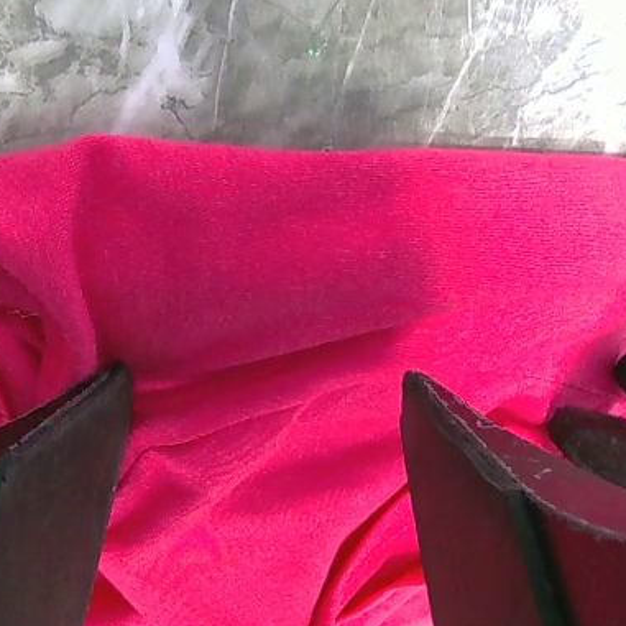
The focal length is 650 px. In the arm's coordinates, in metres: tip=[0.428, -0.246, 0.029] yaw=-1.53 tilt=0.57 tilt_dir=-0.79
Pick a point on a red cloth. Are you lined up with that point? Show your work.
Red cloth: pixel (266, 286)
Where the gripper would land: (258, 376)
Offset right in the image ≈ 0.003 m
Offset up in the image ≈ 0.023 m
Image right, in the arm's axes = (cos(yaw), sin(yaw)) = (cos(-1.53), sin(-1.53)) = (0.041, -0.999)
Image up, in the arm's axes = (-sin(yaw), cos(yaw)) = (0.999, 0.041)
Move = offset right * image right + offset up * image up = 0.003 * (0.041, -0.999) + 0.023 * (0.999, 0.041) = (0.023, -0.002) m
Target = tip + move = (0.428, -0.246) + (0.023, -0.002) = (0.451, -0.248) m
Distance to move = sqrt(0.023^2 + (-0.002)^2) = 0.023 m
Lined up (within 0.02 m)? 0.023 >= 0.02, so no
